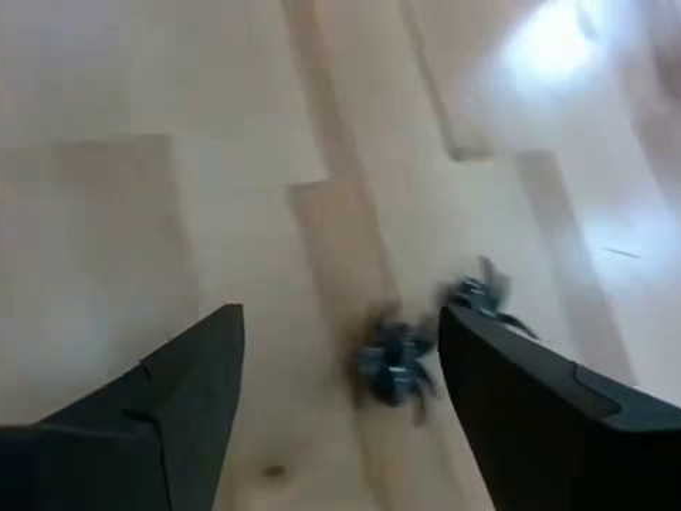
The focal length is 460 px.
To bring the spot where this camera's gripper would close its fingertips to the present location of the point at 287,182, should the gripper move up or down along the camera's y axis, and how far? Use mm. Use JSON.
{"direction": "up", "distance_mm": 40}

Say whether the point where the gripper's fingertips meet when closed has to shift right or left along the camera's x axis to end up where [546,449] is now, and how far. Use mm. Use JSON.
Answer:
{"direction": "right", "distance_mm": 28}

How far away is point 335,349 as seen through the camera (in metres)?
0.13

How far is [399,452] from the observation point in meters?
0.13

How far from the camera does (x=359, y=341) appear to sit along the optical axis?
0.13 meters

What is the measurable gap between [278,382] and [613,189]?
0.14 metres

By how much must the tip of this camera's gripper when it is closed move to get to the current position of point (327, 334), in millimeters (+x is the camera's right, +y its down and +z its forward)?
(-7, 3, 18)

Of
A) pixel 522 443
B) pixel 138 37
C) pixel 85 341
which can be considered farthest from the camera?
pixel 138 37

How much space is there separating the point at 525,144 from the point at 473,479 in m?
0.11

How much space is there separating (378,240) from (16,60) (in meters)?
0.11

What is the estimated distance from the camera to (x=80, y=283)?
11.0 cm

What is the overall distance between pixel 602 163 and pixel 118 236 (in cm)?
16.9

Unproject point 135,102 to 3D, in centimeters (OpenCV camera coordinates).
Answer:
(-5.8, -4.3, 12.6)

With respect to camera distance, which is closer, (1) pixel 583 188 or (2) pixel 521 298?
(2) pixel 521 298

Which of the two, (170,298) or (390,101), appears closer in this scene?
(170,298)

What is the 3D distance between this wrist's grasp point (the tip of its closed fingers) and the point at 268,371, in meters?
0.03

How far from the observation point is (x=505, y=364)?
81 millimetres

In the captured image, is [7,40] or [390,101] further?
[390,101]

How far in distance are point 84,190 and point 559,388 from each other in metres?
0.12

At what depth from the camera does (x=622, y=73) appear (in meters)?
0.20

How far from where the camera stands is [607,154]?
0.18m

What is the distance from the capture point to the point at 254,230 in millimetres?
128

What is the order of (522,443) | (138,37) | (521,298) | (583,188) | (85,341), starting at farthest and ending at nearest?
(583,188) → (521,298) → (138,37) → (85,341) → (522,443)

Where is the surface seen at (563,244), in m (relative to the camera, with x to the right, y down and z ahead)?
(0.076, -0.004, 0.162)

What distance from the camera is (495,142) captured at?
0.538ft

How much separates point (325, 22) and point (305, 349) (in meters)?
0.11

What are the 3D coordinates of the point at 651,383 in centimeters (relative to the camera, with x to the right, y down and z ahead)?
(10.3, 4.3, 15.9)
